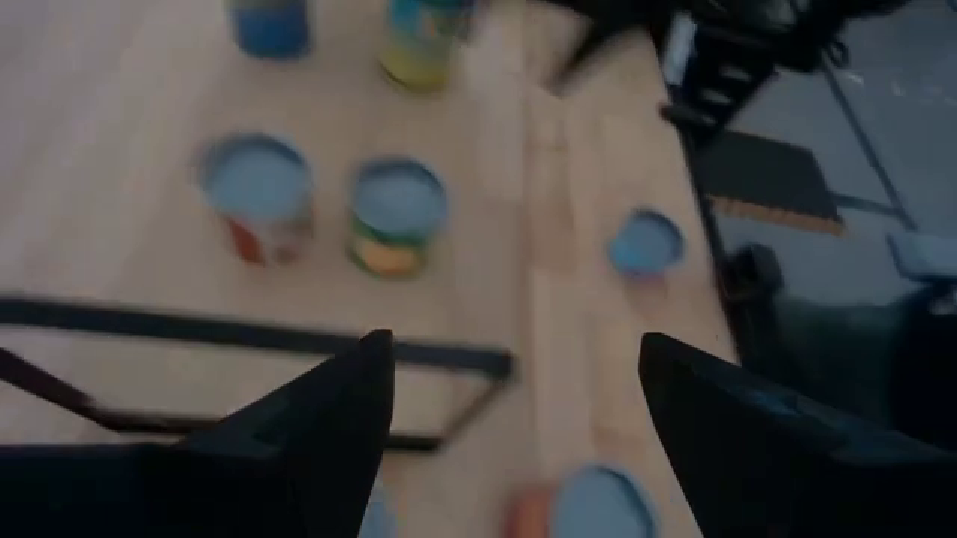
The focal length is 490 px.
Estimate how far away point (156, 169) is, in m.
0.385
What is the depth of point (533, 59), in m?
0.592
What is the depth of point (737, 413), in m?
0.073
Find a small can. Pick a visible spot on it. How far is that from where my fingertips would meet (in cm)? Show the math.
Where the fingertips would meet: at (526, 358), depth ~ 11.0 cm
Small can: at (426, 21), depth ~ 38.6 cm
Forward = object depth - fingertip depth = 38.6 - 11.0 = 27.6 cm
Right of the fingertips ~ -5.4 cm
Down from the fingertips ~ -22.2 cm
Straight-line distance = sqrt(forward**2 + right**2 + down**2) = sqrt(27.6**2 + (-5.4)**2 + (-22.2)**2) = 35.8 cm
